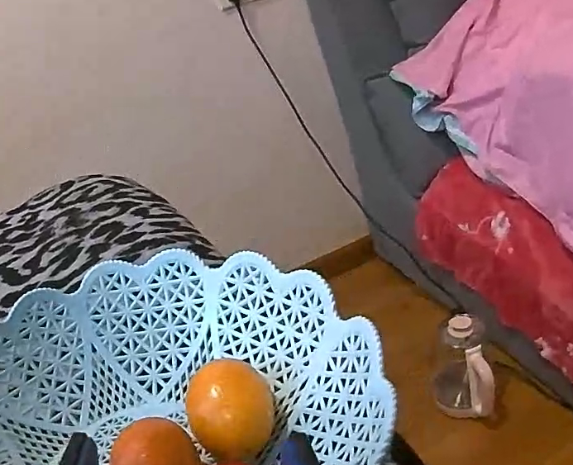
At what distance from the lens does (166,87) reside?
4.140 ft

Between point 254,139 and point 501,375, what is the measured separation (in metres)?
0.879

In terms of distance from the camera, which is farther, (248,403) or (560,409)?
(560,409)

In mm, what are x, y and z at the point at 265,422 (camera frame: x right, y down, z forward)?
(-7, 75, 193)

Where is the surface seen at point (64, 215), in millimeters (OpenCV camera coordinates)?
(-234, -23, 509)

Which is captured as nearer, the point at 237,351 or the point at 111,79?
the point at 237,351

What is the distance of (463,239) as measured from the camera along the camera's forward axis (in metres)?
1.123

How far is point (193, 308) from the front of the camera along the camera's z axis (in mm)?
259

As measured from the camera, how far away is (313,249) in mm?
1563

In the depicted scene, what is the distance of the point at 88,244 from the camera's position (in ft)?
1.396

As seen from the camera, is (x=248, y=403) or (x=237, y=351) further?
(x=237, y=351)

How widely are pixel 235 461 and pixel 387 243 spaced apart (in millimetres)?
1378

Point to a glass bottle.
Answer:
[464,378]

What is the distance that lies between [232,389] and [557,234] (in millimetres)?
902

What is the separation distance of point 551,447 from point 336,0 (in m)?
1.185

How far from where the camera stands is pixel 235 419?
19.0cm

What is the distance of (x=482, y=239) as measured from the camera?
42.21 inches

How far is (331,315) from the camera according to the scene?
21.1 centimetres
